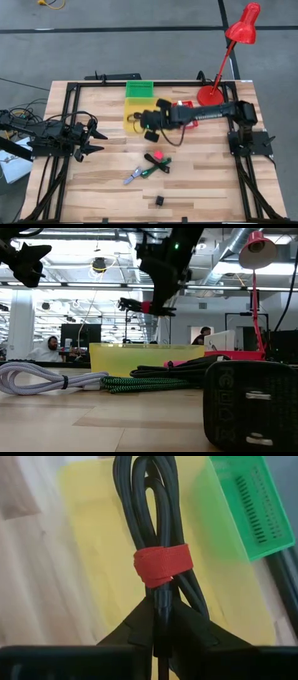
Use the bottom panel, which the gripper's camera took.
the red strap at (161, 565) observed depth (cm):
8.3
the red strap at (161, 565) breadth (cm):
1.5
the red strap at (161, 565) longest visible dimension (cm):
2.4
